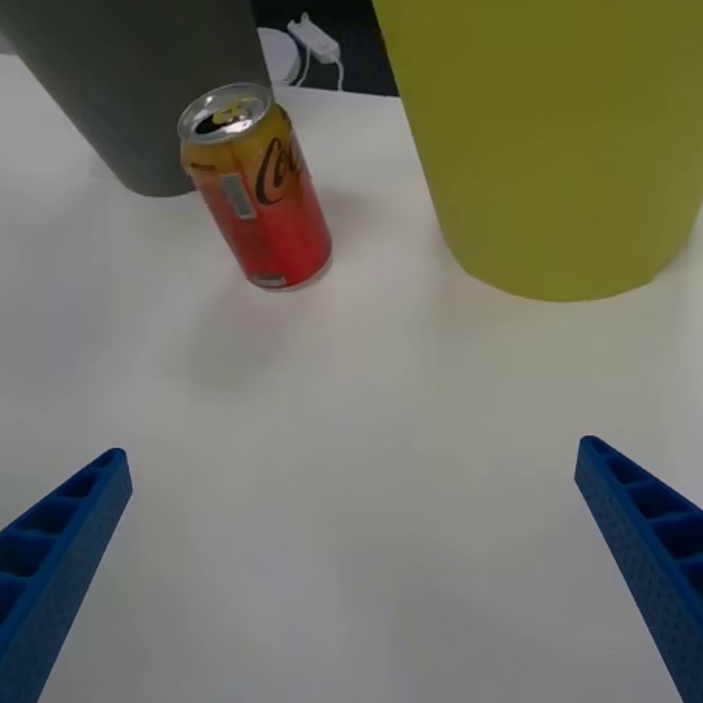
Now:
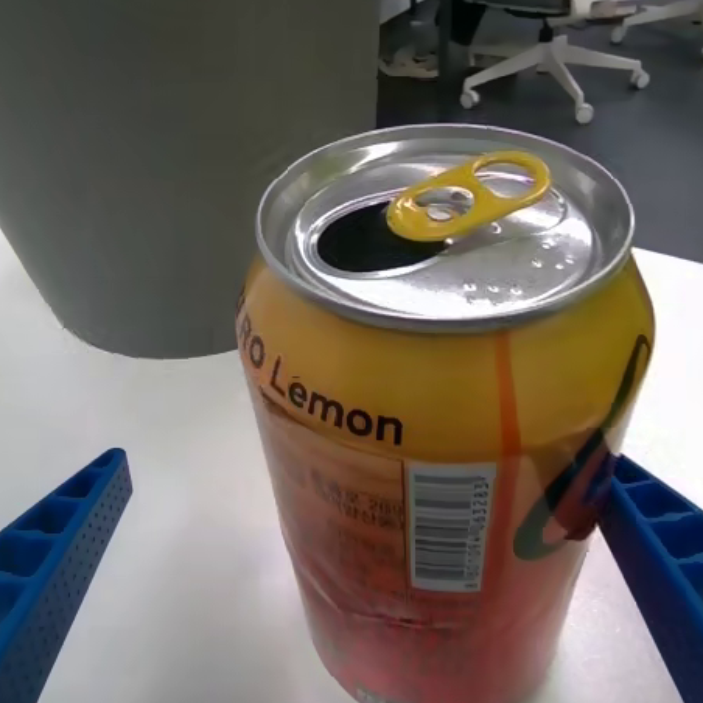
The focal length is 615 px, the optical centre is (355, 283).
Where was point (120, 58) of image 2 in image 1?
[130, 58]
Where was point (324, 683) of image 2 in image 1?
[250, 288]
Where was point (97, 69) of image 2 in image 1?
[121, 65]
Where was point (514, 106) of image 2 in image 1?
out of view
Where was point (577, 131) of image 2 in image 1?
out of view
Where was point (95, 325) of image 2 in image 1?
[144, 183]
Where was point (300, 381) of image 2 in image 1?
[193, 161]
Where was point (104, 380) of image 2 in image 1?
[154, 208]
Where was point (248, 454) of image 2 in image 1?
hidden
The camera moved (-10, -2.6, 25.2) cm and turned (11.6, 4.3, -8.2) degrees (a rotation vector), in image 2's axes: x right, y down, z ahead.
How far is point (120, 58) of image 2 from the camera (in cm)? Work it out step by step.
In image 1: (130, 58)
Lens distortion: small
Without the rotation = (130, 58) rotated by (-11.6, -4.3, 8.2) degrees = (116, 155)
Disparity in y = 155 - 58 = 97 px
Pixels from centre = 155 - 283 = -128 px
Depth = (focal length · move down - pixels from centre · move ahead) / disparity = (615 · (-2.6) - (-128) · 25.2) / 97 = (-1599 - (-3225.6)) / 97 = 1626.6 / 97 = 16.8 cm
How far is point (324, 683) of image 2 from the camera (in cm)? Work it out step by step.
In image 1: (250, 288)
Lens distortion: too large to triangulate
Estimated depth ≈ 15.1 cm
